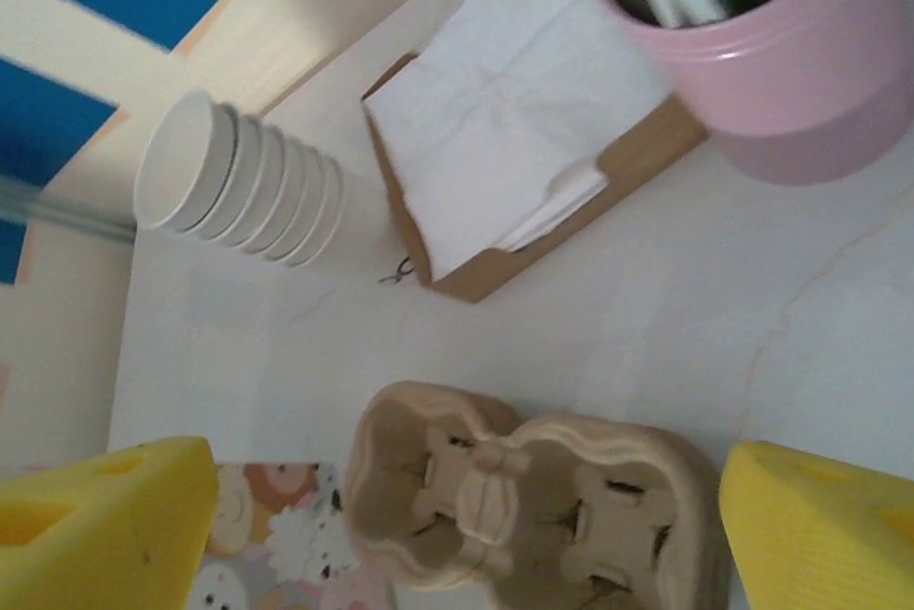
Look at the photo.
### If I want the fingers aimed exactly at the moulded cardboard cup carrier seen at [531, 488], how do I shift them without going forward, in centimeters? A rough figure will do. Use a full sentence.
To line the gripper up with the moulded cardboard cup carrier seen at [531, 488], it should move 3cm right and 16cm down.

